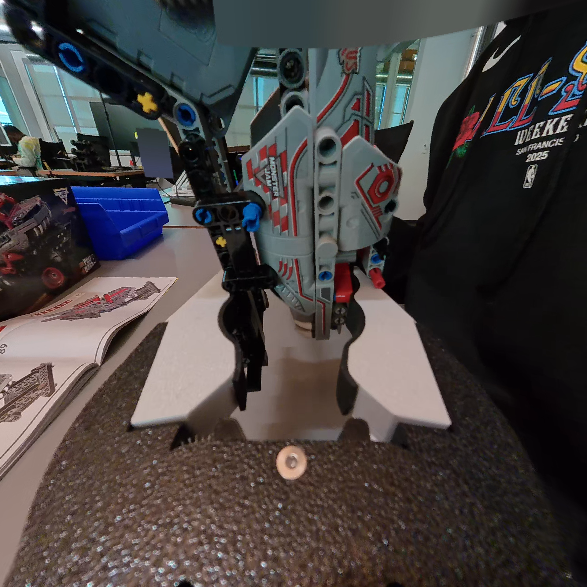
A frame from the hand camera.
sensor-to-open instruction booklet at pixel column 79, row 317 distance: 0.277 m
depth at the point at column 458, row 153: 0.250 m
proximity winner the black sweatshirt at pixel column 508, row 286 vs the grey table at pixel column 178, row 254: The black sweatshirt
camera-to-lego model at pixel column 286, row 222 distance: 0.089 m
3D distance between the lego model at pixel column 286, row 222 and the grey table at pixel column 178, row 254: 0.468 m
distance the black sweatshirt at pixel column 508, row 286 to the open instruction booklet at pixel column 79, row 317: 0.415 m
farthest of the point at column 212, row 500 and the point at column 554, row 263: The point at column 554, row 263
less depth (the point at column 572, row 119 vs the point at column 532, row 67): The point at column 572, row 119
